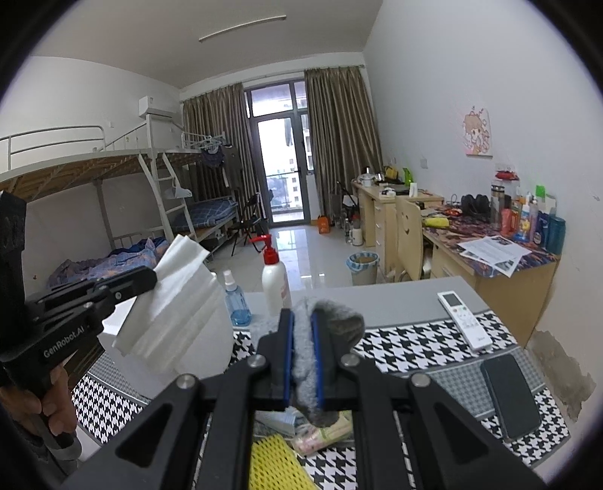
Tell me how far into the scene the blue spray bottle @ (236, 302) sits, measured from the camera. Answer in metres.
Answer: 0.47 m.
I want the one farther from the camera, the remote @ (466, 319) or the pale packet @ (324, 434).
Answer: The remote.
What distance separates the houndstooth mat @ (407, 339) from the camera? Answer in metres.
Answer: 0.38 m.
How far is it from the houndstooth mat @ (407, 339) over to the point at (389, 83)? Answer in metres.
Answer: 3.07 m.
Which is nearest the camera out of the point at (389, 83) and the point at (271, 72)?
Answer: The point at (389, 83).
